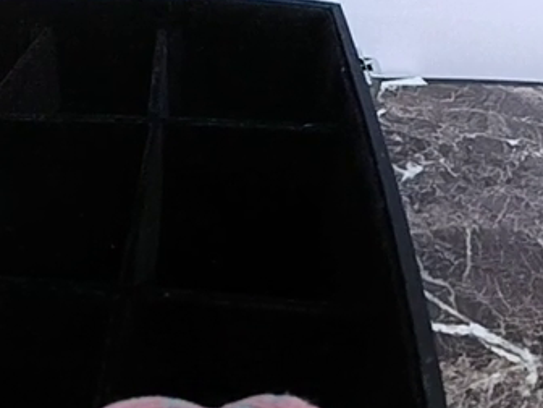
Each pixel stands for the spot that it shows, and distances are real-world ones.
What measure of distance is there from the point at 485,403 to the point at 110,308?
15.5cm

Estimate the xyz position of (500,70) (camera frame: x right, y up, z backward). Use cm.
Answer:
(19.0, 11.4, -43.0)

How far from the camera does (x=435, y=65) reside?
0.41 m

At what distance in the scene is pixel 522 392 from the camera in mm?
214

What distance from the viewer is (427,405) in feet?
0.40

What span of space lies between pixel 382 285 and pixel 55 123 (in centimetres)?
14.0

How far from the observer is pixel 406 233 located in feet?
0.53

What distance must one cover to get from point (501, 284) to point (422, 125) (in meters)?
0.12

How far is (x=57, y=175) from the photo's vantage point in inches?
8.21

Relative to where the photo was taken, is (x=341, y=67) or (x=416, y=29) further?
(x=416, y=29)

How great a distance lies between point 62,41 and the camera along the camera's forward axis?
272 mm

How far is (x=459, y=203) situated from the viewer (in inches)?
11.62

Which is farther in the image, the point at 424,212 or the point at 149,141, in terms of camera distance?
the point at 424,212

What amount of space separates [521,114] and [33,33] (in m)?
0.33

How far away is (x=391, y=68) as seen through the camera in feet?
1.31

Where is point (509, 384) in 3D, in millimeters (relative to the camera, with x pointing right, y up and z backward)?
(104, -75, -216)

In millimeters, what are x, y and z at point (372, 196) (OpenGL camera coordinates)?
(32, 3, -176)

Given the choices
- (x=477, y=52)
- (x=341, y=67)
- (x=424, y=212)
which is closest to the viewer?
(x=341, y=67)

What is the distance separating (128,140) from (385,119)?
18.3cm

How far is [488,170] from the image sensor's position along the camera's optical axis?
1.056 ft

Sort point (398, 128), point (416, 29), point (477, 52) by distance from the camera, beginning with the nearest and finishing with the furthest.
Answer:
point (398, 128) → point (416, 29) → point (477, 52)

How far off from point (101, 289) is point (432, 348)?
9.5 cm

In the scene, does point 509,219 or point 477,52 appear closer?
point 509,219
